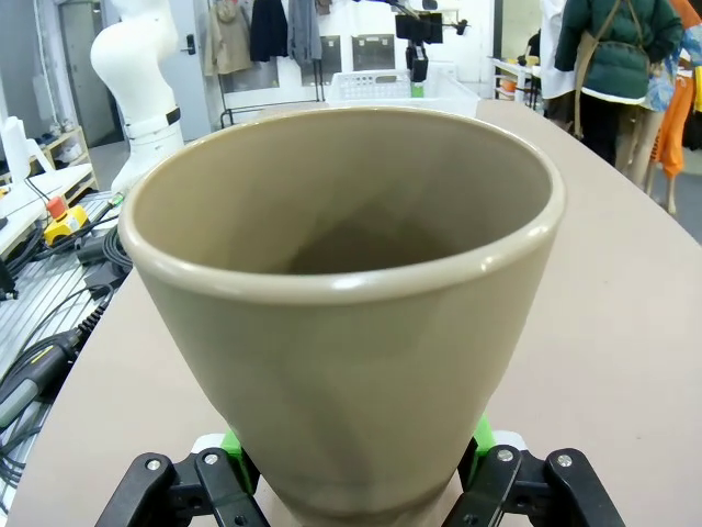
**So how far is the surface at (37,124) from the surface at (240,58) (centimeters)? Tell me briefly.**
Best guess: 198.4 cm.

**Tell me the distance between the camera and the surface at (555,372). Measure in centimeters. Tell me briefly.**
About 21.8 cm.

**Checking: how far is the surface at (110,214) from my camera right now (centimeters)? Tell me briefly.**
65.4 cm from the camera.

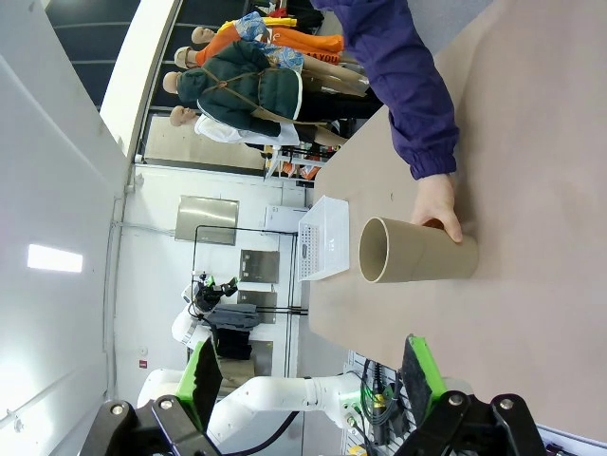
**So how far is the surface at (54,390) from the surface at (140,271) (centimeters)? Tell me briefly.**
Best guess: 197.5 cm.

**Tell me the distance between the camera and the surface at (494,361). Measure in centimeters. Tell me briefly.**
About 39.2 cm.

**Checking: how far is the surface at (176,47) from my camera right now (centimeters)? Tell me briefly.**
413.3 cm from the camera.

